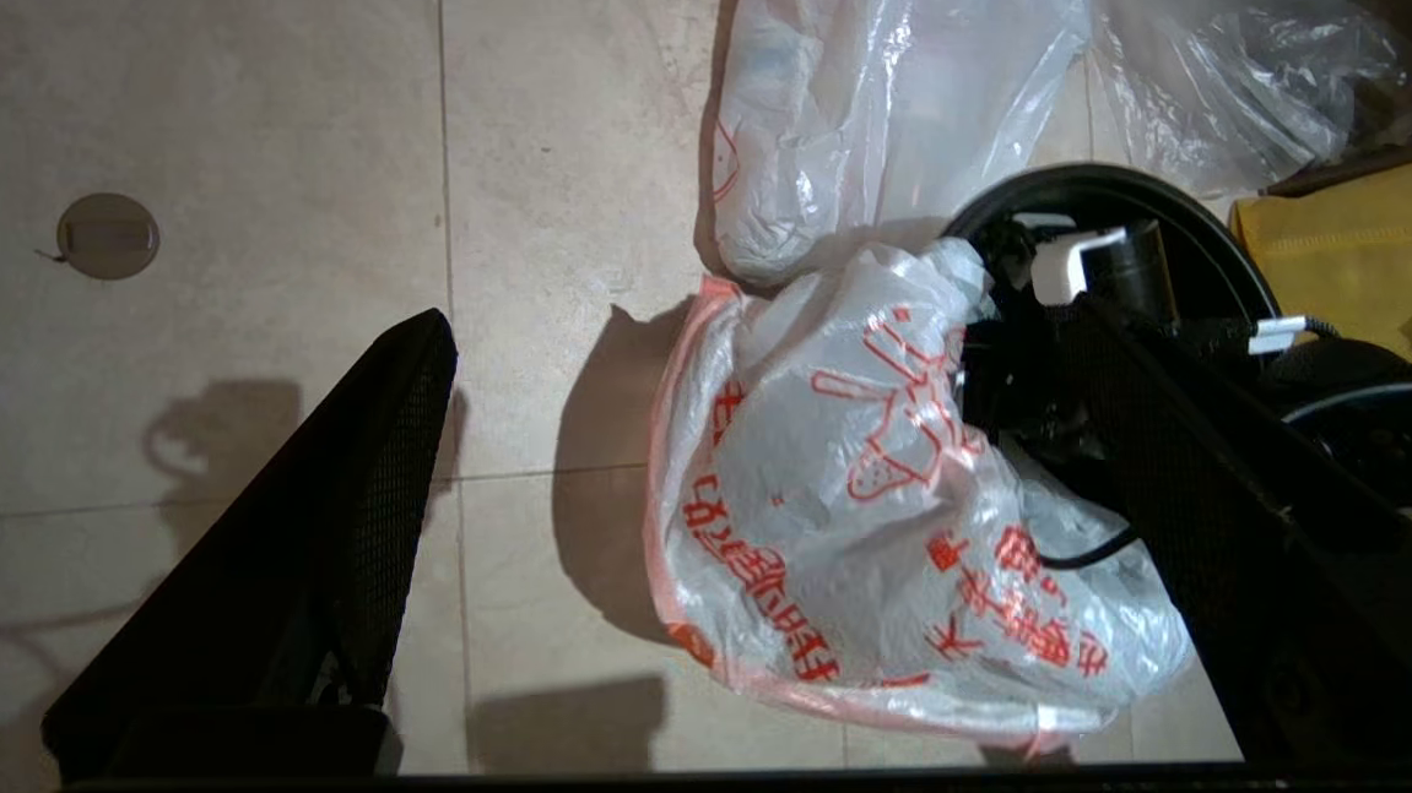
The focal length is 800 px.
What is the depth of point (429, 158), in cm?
59.9
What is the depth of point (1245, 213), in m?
0.80
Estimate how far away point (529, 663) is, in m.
0.61
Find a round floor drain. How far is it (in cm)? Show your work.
Location: (108, 235)
Edges: (103, 280), (113, 192)
Apparent size = sqrt((113 - 103)^2 + (280 - 192)^2) = 89 px
Actual size: about 6.0 cm
Depth = focal length * actual size / apparent size = 800 * 6.0 / 89 = 53.9 cm
